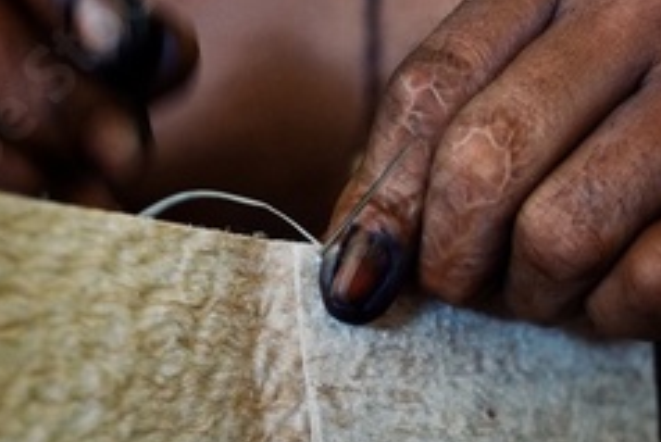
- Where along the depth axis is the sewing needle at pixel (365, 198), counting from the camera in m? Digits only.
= 0.447
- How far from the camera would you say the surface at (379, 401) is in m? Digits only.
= 0.452
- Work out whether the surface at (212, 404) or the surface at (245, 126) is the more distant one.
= surface at (245, 126)
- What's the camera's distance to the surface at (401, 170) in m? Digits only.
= 0.450
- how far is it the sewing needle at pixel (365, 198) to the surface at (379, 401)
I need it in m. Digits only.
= 0.045
